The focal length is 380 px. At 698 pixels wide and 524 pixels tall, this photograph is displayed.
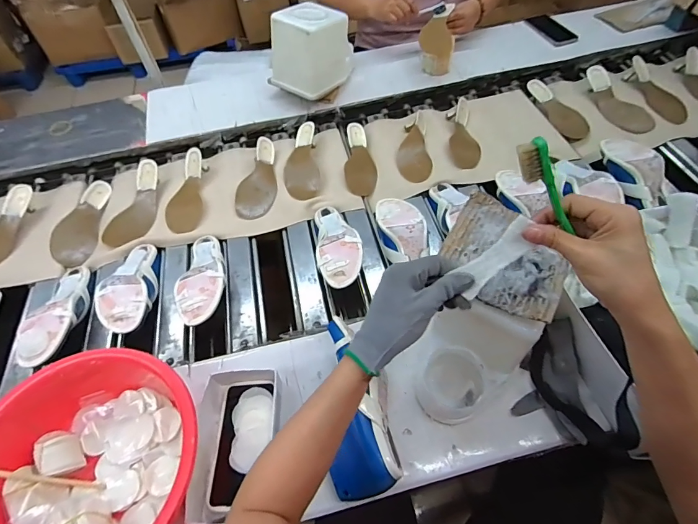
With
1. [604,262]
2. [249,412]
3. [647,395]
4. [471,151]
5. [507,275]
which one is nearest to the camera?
[604,262]

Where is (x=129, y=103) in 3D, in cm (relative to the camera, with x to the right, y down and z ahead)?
(-62.9, -45.5, 108.8)

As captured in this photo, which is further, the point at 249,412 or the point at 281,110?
the point at 281,110

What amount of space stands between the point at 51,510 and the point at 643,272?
2.351 feet

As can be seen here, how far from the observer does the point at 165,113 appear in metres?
1.05

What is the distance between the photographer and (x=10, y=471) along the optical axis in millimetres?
491

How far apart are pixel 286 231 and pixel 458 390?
479mm

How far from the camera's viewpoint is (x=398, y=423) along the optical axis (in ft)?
1.81

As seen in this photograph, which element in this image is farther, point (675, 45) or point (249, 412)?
point (675, 45)

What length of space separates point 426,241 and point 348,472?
415 mm

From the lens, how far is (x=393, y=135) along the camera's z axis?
0.99 m

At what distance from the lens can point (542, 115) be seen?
3.324 ft

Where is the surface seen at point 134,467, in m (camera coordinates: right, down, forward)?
(-0.297, 0.284, 0.526)

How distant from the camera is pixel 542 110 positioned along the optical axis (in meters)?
1.03

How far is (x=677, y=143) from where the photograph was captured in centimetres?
89.8

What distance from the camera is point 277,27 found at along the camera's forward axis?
0.89m

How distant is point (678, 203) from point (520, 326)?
371 millimetres

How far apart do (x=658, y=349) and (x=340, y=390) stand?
0.885 ft

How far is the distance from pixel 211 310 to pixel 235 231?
0.748 feet

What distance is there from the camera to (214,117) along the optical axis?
102.9cm

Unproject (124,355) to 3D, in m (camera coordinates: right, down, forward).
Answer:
(-0.308, 0.128, 0.522)

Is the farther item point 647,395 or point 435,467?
point 435,467

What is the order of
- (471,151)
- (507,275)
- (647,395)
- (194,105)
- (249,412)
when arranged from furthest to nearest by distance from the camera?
(194,105), (471,151), (249,412), (507,275), (647,395)
